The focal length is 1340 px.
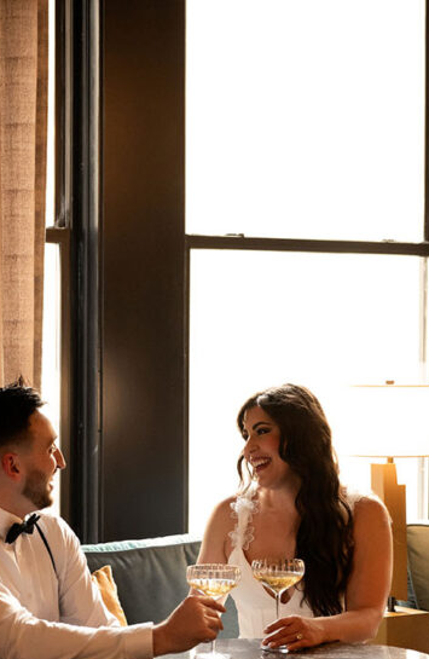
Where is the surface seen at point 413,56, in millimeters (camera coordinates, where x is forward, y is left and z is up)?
(4963, -728, 995)

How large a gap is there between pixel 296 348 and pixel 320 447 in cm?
159

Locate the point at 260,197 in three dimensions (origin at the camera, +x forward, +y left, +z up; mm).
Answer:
(4665, -159, 454)

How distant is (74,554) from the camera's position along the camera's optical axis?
298cm

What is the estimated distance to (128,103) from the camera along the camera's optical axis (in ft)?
14.1

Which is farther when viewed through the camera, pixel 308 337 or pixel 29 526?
pixel 308 337

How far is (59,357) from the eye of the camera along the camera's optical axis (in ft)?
14.2

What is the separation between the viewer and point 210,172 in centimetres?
459

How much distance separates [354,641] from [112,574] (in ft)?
3.14

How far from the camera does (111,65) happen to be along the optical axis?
4292 millimetres

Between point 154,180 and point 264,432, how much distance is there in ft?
4.77

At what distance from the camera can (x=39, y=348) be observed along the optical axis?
156 inches

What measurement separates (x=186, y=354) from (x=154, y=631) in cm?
197

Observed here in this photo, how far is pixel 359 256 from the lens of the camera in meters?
4.83

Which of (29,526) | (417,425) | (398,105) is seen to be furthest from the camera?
(398,105)

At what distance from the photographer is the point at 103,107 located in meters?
4.28

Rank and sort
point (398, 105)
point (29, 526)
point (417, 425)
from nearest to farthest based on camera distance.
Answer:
point (29, 526)
point (417, 425)
point (398, 105)

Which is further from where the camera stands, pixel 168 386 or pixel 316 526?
pixel 168 386

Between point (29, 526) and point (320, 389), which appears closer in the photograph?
point (29, 526)

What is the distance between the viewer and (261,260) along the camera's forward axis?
15.3ft

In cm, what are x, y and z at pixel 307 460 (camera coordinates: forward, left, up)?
(311, -22, -30)

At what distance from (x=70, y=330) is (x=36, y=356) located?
0.43 metres

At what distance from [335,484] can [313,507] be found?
0.25 ft
